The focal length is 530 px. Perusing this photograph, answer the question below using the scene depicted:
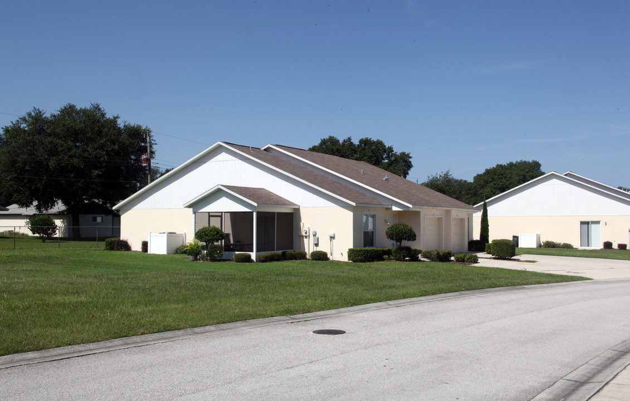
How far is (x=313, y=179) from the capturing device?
93.5 ft

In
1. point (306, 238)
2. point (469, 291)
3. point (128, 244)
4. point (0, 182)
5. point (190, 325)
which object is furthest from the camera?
point (0, 182)

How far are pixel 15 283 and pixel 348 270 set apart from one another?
1152 cm

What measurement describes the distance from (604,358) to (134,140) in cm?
5302

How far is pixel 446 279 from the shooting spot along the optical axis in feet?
59.8

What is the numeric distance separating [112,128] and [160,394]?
51.8 m

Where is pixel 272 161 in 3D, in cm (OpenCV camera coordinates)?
(-245, -227, 3052)

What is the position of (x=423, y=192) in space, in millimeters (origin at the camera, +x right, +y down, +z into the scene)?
(7174, -499, 35000)

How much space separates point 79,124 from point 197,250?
108 feet

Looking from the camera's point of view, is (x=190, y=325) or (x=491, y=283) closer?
(x=190, y=325)

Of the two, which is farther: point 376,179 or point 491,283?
point 376,179

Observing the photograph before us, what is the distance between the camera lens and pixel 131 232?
32969mm

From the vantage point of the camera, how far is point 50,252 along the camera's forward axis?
1143 inches

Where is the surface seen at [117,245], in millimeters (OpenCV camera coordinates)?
(-12213, 2777, 32656)

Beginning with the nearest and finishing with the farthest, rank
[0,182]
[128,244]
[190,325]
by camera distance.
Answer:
[190,325]
[128,244]
[0,182]

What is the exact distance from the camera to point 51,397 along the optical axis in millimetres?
5902

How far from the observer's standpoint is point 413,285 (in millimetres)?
16406

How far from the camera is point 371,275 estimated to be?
1888 centimetres

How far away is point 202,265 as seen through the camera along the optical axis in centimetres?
2261

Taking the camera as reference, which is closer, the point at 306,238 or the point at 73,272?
the point at 73,272

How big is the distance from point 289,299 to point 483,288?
6.71 metres

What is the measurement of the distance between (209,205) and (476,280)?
555 inches

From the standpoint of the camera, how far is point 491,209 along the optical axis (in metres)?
45.1
